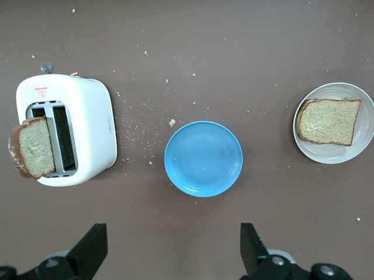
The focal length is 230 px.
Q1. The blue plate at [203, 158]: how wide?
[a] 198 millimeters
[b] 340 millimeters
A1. a

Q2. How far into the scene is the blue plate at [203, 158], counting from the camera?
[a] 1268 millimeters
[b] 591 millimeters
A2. b

